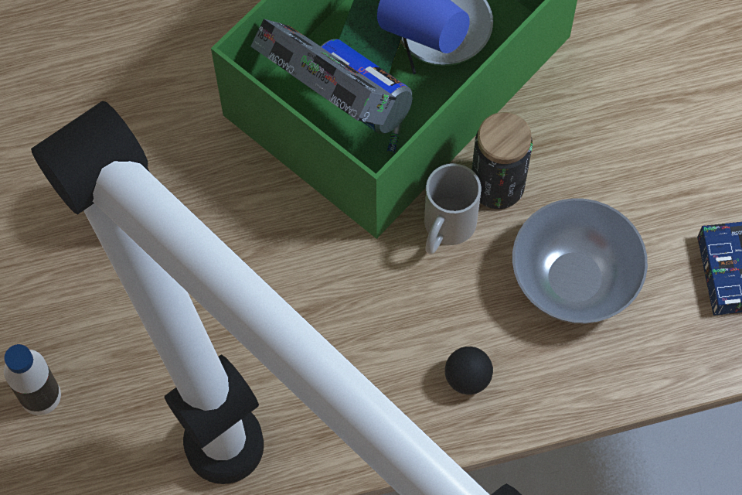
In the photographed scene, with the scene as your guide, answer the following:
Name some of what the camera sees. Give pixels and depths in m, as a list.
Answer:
- box (323,73): 1.967 m
- jar (502,158): 1.976 m

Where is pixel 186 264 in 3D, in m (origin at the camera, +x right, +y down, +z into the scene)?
(-0.158, 0.014, 1.454)

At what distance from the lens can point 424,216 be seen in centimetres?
208.2

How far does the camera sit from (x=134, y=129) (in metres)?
2.150

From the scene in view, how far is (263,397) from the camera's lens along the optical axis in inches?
79.05

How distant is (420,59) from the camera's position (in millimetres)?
2143

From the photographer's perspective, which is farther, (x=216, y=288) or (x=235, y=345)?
(x=235, y=345)

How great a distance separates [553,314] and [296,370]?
0.610 m

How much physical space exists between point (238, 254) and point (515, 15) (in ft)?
1.595

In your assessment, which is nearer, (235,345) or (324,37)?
(235,345)

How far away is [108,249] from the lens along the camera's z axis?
156.5 cm

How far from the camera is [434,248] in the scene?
2.045m

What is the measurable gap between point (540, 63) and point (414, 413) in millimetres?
491

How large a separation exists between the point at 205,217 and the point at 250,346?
66.3 cm

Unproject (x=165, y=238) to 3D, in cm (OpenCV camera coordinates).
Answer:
(-17.7, -0.8, 145.6)

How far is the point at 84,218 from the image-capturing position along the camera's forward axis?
2.101m

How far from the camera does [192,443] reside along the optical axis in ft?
6.398

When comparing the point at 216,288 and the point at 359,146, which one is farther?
the point at 359,146
